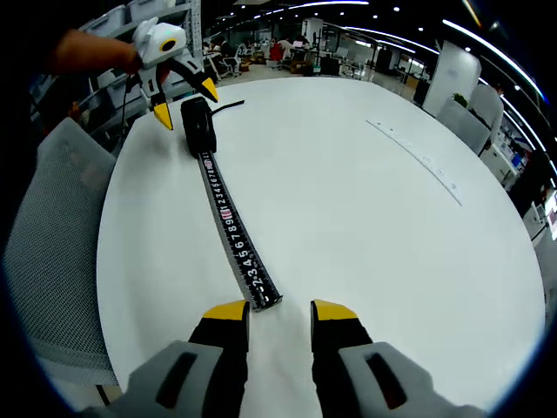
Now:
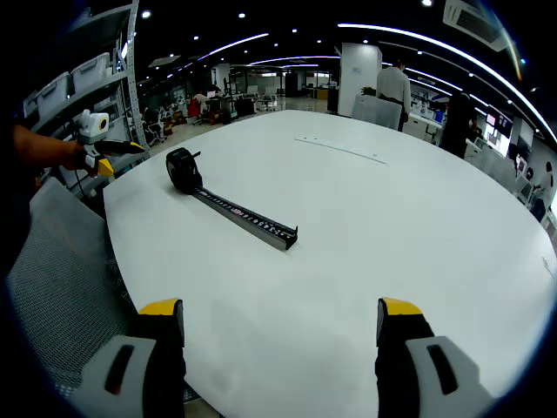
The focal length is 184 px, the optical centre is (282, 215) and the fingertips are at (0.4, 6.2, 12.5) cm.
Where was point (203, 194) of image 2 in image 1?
[206, 165]
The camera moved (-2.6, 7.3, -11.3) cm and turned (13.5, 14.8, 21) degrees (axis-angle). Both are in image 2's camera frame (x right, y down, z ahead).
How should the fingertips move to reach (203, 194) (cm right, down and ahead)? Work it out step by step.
Match in image 1: (206, 165)
Lens distortion: small
Without the rotation = (206, 165) rotated by (-13.5, -14.8, -21) degrees = (138, 248)
Parallax in x = 138 - 203 = -65 px
Pixels from centre = 138 - 282 = -144 px
Depth = (focal length * move right - pixels from centre * move ahead) / parallax = (184 * (-2.6) - (-144) * (-11.3)) / (-65) = (-478.4 - 1627.2) / (-65) = -2105.6 / (-65) = 32.4 cm
Right of the camera: about -14.9 cm
Down from the camera: about -3.9 cm
From the fingertips = (right, down, depth) - fingertips = (-14.9, -3.9, 32.4) - (0.4, 6.2, 12.5) = (-15.3, -10.1, 19.9) cm
Between the fingers? no
